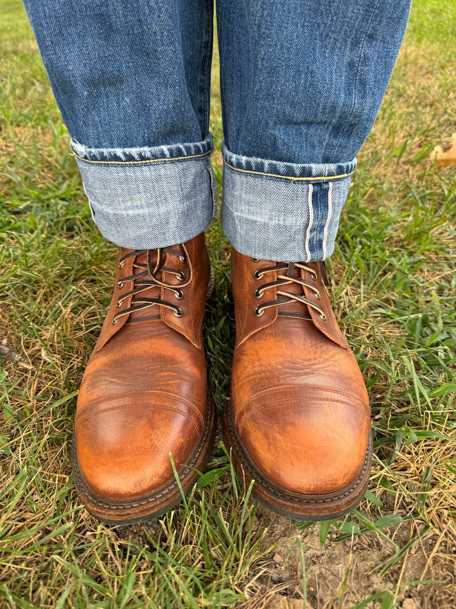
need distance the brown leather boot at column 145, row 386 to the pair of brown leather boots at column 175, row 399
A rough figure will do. Around 1 in.
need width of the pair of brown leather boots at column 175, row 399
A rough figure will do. It's about 9 in across.
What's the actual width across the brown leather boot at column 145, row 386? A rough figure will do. Around 5 in, I'd say.
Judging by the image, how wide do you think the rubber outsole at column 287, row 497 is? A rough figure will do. Looks like 5 in.
